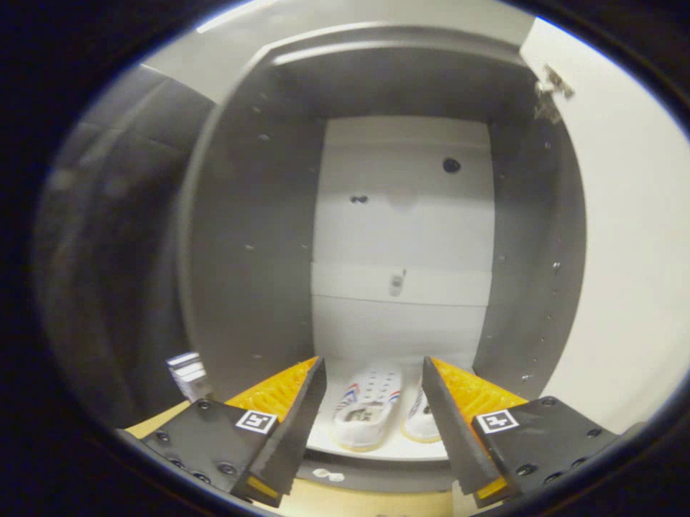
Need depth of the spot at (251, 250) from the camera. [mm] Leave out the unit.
268

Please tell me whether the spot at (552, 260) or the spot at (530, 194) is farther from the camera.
spot at (530, 194)

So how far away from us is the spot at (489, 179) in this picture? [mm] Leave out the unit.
350

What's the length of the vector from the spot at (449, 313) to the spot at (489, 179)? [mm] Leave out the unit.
296

